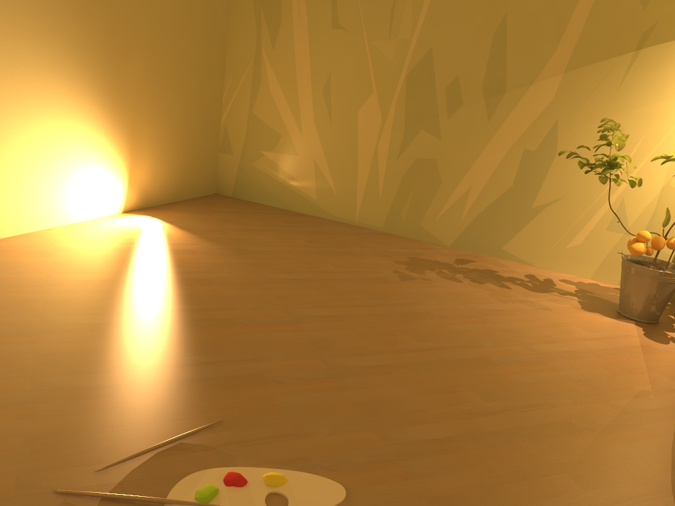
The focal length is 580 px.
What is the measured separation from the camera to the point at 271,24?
11.6 feet

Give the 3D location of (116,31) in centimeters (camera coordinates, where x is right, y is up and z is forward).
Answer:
(-107, 107, 282)

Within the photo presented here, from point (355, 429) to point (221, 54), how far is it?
2852 millimetres

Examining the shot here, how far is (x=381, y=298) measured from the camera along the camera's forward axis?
242cm

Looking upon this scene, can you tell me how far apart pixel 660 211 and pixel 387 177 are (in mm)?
1454

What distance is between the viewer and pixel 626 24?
284 cm

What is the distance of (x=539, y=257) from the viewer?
127 inches

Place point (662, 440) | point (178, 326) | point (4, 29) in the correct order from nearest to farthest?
point (662, 440), point (178, 326), point (4, 29)

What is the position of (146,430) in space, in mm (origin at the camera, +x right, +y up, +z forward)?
(-444, -413, 1360)

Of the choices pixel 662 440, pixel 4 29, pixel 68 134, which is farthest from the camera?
pixel 68 134

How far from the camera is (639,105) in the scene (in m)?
2.90

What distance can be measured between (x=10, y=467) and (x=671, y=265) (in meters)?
2.66

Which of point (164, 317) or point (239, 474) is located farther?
point (164, 317)

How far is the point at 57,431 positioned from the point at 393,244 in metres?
2.25

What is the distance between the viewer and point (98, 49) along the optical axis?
274 cm

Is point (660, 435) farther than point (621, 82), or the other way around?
point (621, 82)

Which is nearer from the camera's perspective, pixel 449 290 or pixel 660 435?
pixel 660 435

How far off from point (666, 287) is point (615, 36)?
49.9 inches

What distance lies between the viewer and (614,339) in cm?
234

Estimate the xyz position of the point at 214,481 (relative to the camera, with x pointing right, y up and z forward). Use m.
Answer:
(-0.26, -0.48, 1.22)

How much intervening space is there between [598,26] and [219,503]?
111 inches

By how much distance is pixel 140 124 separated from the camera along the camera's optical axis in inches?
123

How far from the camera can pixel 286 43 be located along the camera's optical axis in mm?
3530
